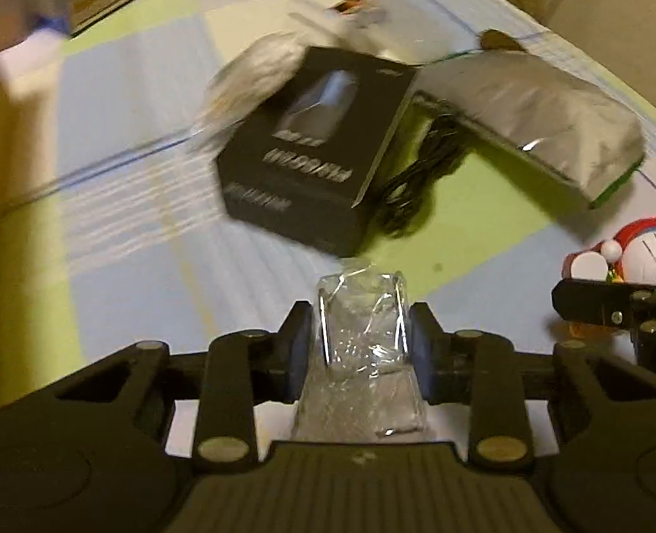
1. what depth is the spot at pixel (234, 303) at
around 9.6 inches
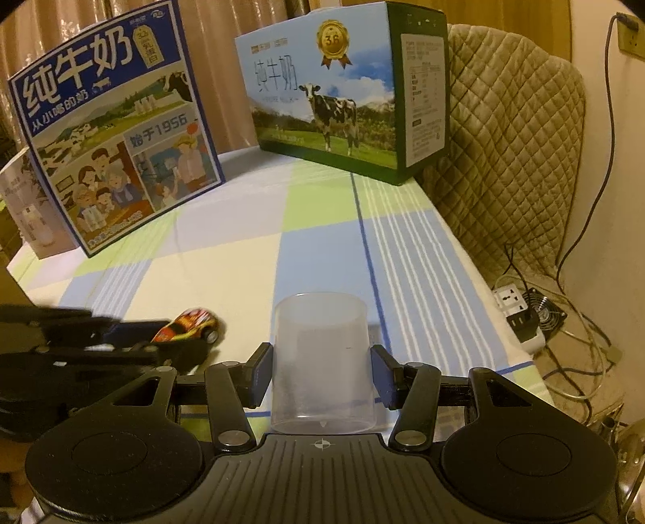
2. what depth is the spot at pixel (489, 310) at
around 7.4 inches
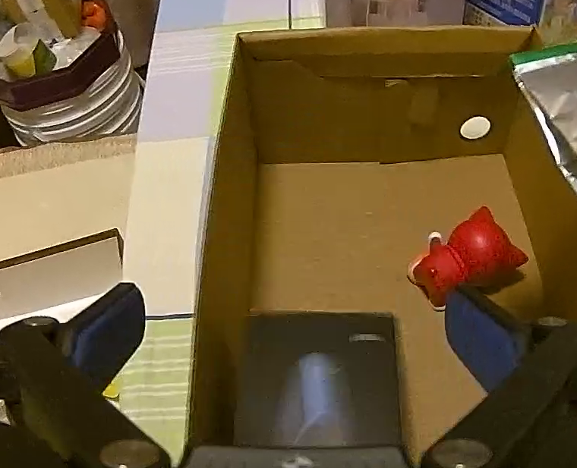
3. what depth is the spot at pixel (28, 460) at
around 2.3 inches
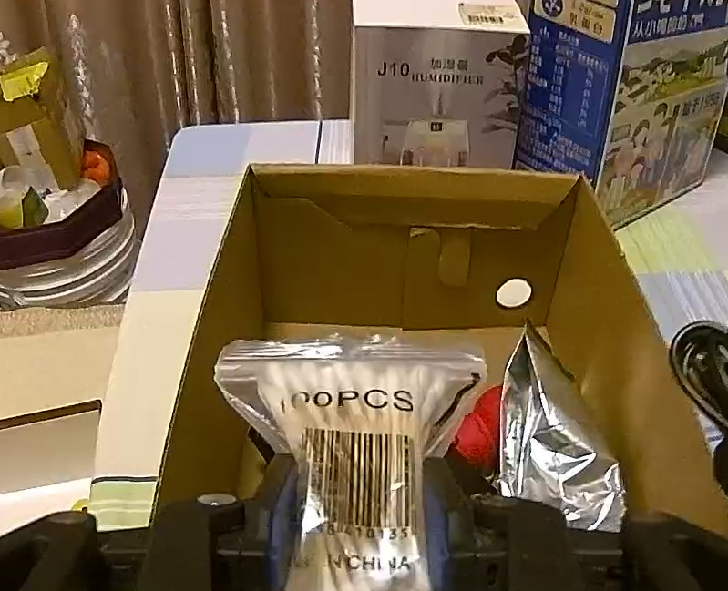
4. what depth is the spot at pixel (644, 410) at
around 12.2 inches
